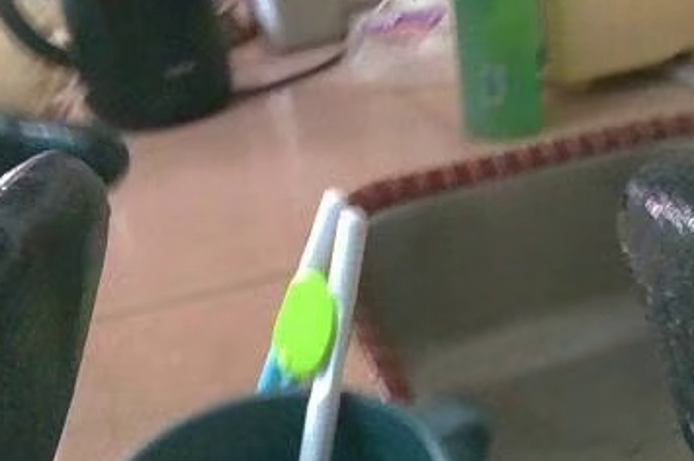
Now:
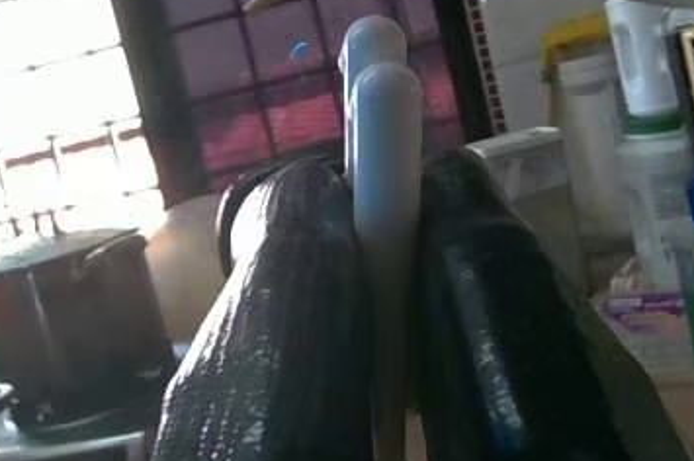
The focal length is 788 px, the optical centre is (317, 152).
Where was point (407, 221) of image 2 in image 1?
on the gripper
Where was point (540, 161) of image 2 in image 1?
out of view
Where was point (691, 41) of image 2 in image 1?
out of view
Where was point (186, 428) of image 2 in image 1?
on the gripper
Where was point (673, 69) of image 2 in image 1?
out of view
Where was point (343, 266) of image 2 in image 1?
on the gripper
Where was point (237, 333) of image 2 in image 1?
on the gripper
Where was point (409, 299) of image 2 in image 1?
on the gripper
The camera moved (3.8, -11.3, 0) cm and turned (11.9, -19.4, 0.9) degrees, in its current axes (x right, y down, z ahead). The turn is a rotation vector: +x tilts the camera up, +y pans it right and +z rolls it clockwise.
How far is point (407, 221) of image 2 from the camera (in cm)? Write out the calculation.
Same point in image 1: it moves with the camera, so can't triangulate
Estimated depth: about 8.2 cm
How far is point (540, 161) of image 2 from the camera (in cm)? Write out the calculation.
Same point in image 1: out of view, so can't triangulate
Estimated depth: about 88.7 cm
